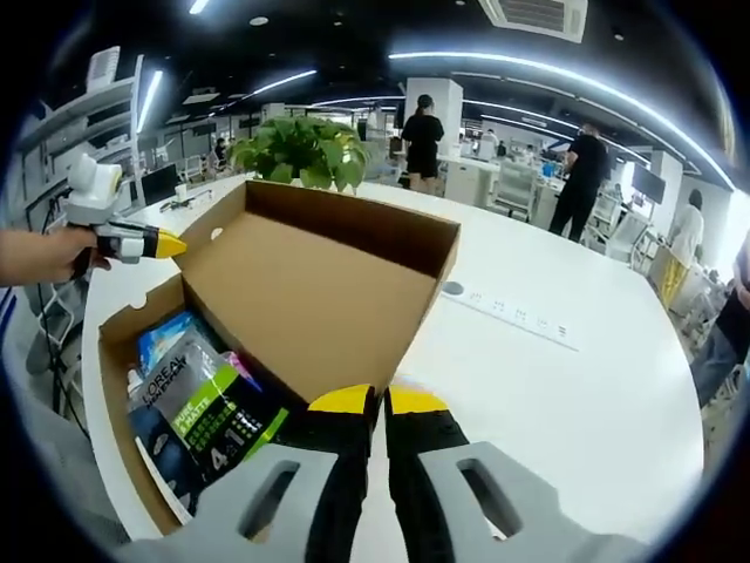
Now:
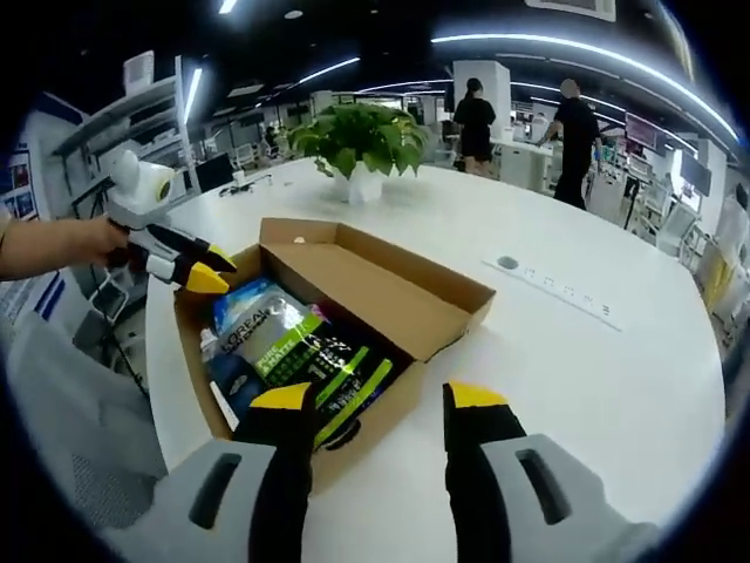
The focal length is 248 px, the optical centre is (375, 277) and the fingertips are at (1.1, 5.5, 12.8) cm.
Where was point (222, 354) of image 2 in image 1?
[142, 406]
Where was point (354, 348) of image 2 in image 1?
[272, 411]
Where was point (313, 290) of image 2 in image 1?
[229, 335]
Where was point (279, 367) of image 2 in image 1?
[196, 429]
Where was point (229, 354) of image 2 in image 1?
[149, 407]
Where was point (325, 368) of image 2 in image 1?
[242, 433]
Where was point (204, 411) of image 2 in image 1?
[130, 473]
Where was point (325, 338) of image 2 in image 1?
[239, 397]
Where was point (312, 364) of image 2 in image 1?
[228, 427]
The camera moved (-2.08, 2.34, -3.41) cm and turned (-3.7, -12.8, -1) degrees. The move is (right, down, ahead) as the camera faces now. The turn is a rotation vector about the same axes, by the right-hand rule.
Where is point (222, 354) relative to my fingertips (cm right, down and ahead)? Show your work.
In image 1: (142, 406)
Lens distortion: too large to triangulate
Depth ≈ 20.0 cm
Right of the camera ≈ -15.1 cm
Down from the camera ≈ 7.6 cm
Offset = (right, down, depth) − fingertips = (-15.1, 7.6, 20.0) − (1.1, 5.5, 12.8) = (-16.2, 2.1, 7.2) cm
Between the fingers? no
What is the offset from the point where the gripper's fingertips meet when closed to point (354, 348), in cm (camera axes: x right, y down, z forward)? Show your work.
In image 1: (272, 411)
Lens distortion: too large to triangulate
Depth ≈ 19.4 cm
Right of the camera ≈ -1.7 cm
Down from the camera ≈ 5.8 cm
Offset = (right, down, depth) − fingertips = (-1.7, 5.8, 19.4) − (1.1, 5.5, 12.8) = (-2.8, 0.3, 6.6) cm
Between the fingers? no
